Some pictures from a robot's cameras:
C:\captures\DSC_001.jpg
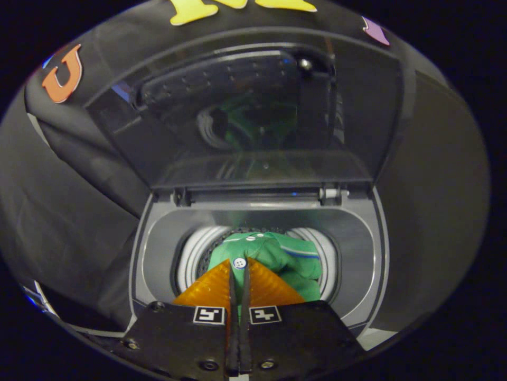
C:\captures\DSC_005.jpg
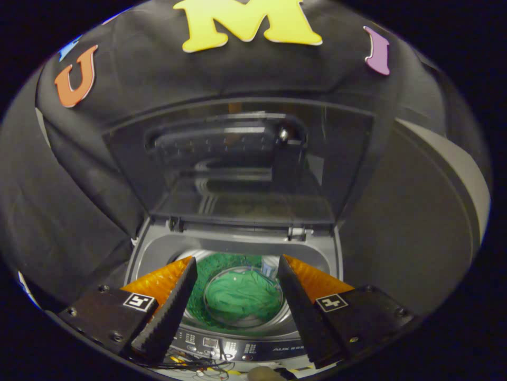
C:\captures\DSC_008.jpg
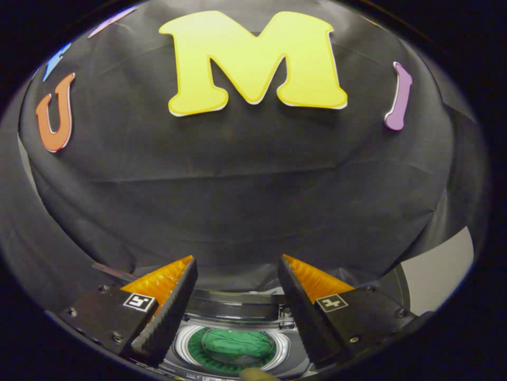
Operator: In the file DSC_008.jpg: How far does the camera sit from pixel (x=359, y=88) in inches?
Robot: 10.3 inches
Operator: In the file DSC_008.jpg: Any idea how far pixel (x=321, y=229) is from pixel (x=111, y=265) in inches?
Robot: 42.6 inches
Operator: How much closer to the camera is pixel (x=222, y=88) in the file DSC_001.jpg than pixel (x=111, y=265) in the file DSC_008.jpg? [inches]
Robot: 18.4 inches
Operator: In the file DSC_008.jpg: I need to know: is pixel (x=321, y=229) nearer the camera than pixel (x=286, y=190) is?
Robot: No
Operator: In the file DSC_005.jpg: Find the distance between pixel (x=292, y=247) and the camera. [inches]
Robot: 10.3 inches
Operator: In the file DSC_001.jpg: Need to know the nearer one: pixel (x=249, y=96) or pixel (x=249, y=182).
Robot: Pixel (x=249, y=96)
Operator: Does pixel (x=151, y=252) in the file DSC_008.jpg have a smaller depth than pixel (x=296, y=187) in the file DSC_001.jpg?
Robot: No
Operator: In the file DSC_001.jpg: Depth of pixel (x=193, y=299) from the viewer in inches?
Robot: 3.0 inches
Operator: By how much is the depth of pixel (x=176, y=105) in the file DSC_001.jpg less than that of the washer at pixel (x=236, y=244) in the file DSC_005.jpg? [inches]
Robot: 5.1 inches
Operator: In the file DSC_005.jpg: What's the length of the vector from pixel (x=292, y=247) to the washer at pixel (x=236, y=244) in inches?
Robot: 3.6 inches
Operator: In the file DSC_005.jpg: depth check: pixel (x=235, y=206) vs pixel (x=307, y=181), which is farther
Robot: Pixel (x=235, y=206)
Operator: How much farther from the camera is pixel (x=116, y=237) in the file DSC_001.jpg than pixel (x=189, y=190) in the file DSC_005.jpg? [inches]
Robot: 18.2 inches
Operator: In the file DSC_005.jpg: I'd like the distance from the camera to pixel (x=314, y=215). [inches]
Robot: 10.1 inches
